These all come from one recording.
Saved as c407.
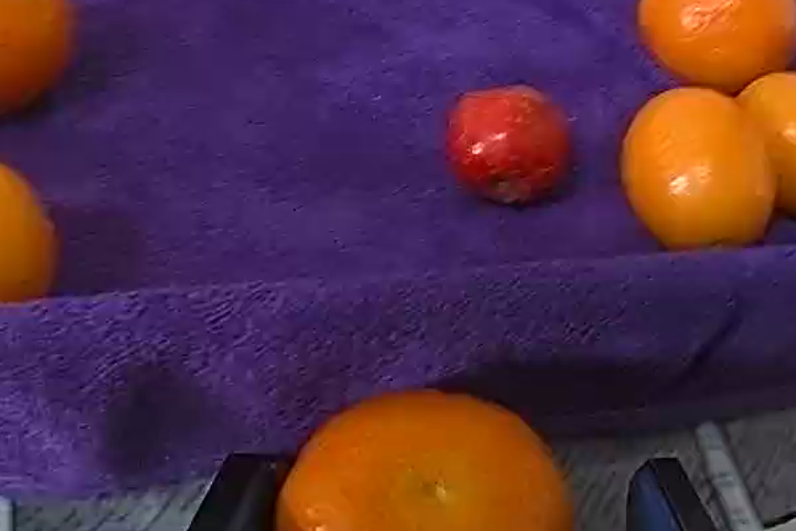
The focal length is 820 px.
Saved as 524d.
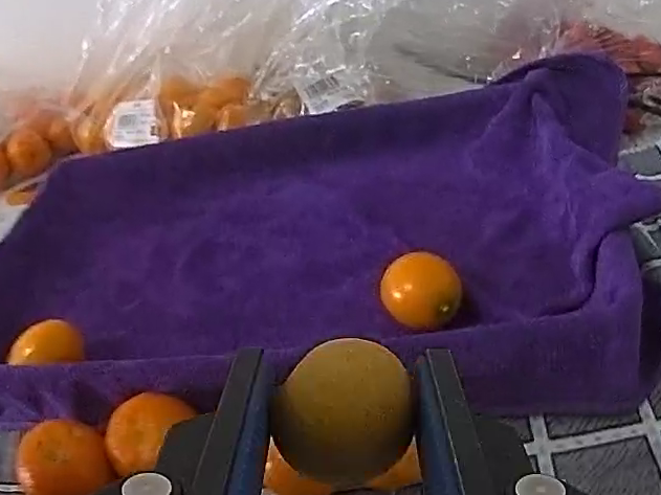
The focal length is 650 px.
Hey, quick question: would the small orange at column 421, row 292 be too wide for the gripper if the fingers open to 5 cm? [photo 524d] No.
